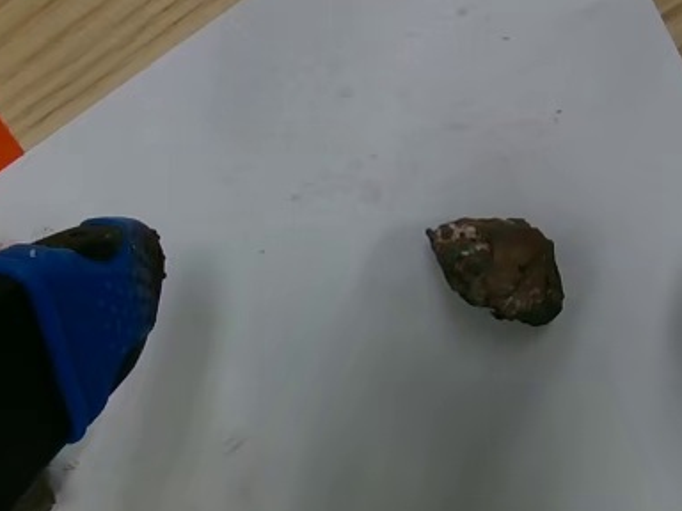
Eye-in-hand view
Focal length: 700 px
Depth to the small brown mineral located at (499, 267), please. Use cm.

12.1

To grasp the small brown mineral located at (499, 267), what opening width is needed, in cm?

2.1

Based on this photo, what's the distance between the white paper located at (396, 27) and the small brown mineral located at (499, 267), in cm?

4.9

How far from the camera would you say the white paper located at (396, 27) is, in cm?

13.0

